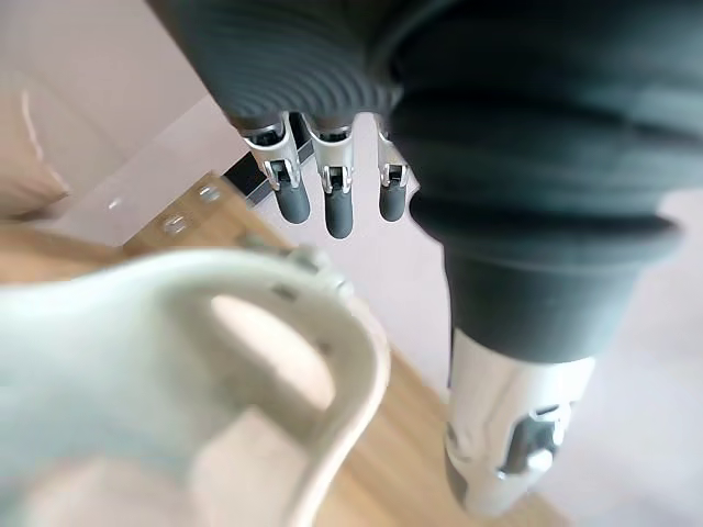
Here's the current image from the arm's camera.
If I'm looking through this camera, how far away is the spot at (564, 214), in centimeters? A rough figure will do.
Its depth is about 5 cm.
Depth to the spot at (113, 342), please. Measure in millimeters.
Roughly 98 mm.
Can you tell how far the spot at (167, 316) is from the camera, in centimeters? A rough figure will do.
It's 11 cm away.
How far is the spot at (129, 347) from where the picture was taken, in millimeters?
Approximately 101 mm.
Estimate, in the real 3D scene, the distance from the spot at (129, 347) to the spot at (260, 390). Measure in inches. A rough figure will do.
Somewhere around 2 in.
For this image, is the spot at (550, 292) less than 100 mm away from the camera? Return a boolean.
True
